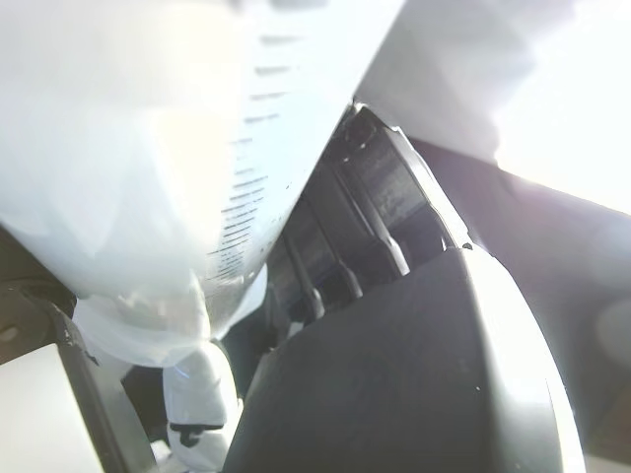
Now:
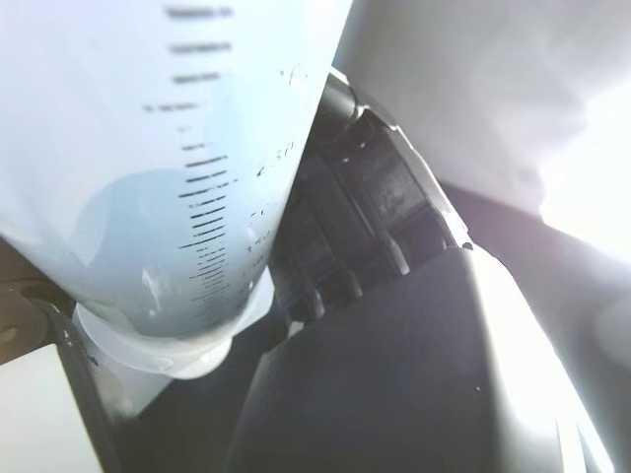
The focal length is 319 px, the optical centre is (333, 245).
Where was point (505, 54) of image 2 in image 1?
out of view
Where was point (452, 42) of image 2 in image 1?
out of view
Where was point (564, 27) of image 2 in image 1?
out of view
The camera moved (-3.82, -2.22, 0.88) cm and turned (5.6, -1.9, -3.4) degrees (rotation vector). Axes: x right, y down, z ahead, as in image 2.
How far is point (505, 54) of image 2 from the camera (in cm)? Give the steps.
In image 1: out of view, so can't triangulate
Estimated depth ≈ 29.8 cm
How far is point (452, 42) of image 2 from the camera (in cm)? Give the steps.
In image 1: out of view, so can't triangulate
Estimated depth ≈ 30.9 cm
